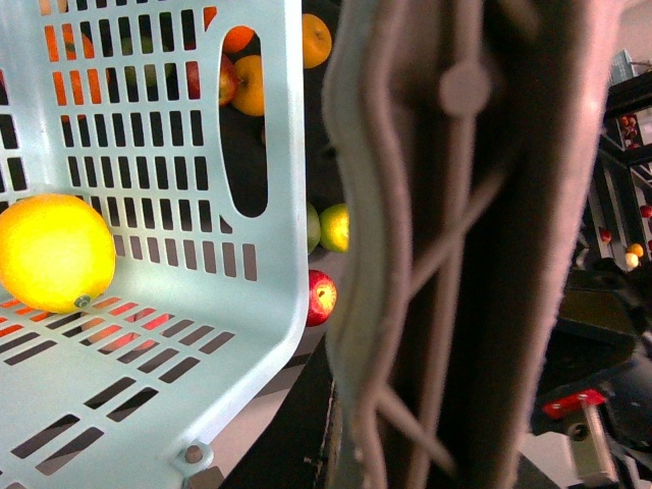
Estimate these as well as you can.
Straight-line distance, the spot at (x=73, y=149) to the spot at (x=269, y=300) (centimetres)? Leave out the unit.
17.7
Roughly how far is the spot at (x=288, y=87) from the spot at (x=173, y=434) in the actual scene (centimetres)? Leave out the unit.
17.3
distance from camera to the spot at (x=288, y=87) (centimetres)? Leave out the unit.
20.8
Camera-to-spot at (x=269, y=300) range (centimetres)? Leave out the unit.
25.0
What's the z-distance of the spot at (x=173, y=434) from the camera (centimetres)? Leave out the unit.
17.4
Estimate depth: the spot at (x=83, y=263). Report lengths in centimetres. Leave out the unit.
25.9
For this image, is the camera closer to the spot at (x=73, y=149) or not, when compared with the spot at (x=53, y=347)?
No.
